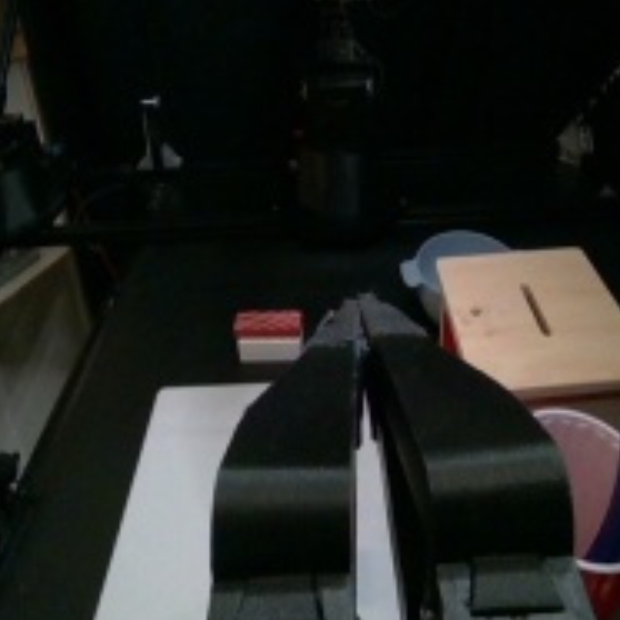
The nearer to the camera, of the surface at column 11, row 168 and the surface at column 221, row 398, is the surface at column 221, row 398.
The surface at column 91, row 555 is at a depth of 17.7 inches.
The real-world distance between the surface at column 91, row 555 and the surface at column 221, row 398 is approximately 6.5 inches.
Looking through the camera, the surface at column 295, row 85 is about 36.3 inches away.
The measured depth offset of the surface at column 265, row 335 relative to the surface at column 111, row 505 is 4.4 inches.
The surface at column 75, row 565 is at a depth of 17.5 inches.
